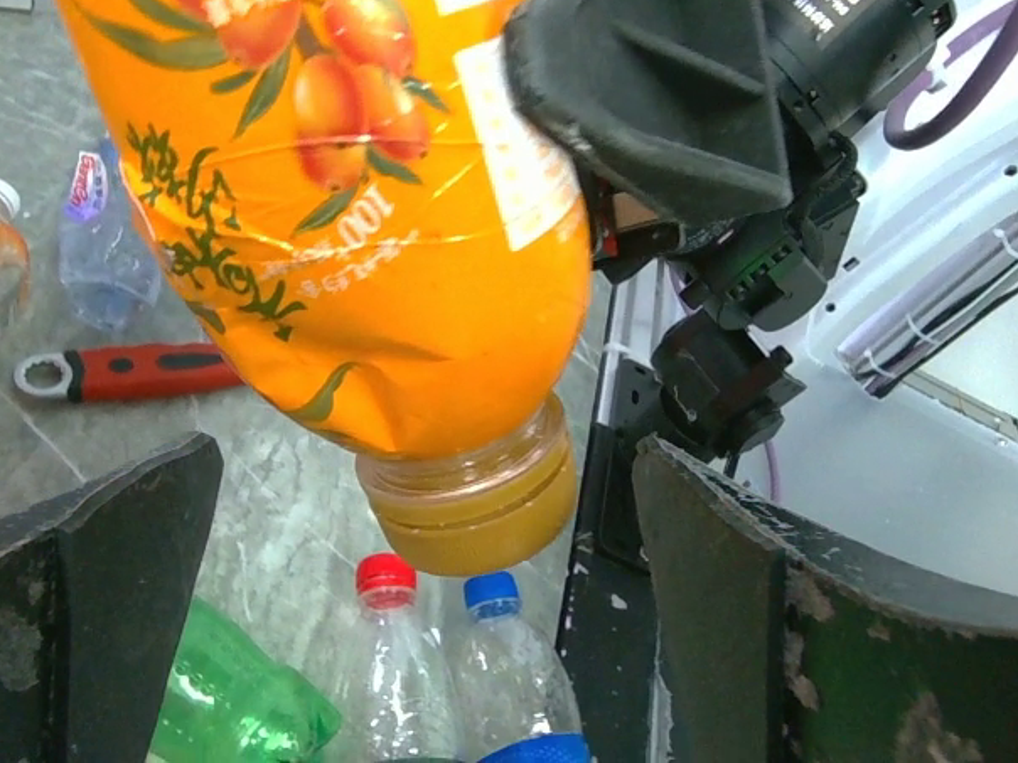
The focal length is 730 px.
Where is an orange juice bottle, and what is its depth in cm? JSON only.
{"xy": [353, 191], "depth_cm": 9.3}
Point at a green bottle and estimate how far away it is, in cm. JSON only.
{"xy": [243, 713], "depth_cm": 29.6}
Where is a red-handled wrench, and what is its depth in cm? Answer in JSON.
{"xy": [135, 371], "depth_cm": 43.3}
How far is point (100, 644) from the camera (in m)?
0.100
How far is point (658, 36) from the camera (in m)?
0.129
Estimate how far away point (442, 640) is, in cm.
41.0
